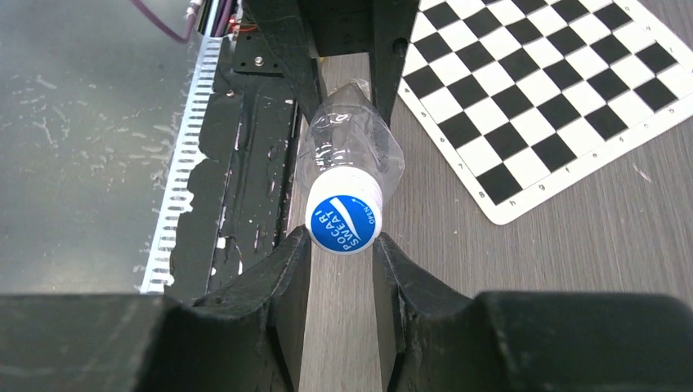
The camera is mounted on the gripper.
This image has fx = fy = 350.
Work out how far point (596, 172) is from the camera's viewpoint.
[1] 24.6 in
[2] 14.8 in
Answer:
2
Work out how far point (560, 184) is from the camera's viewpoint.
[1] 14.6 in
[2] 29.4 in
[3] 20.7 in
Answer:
1
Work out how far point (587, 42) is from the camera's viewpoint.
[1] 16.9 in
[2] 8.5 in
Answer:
1
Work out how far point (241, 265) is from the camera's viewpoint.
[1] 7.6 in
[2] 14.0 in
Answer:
2
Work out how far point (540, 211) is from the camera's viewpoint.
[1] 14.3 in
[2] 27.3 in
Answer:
1
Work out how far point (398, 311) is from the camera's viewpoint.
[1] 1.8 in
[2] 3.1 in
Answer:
2
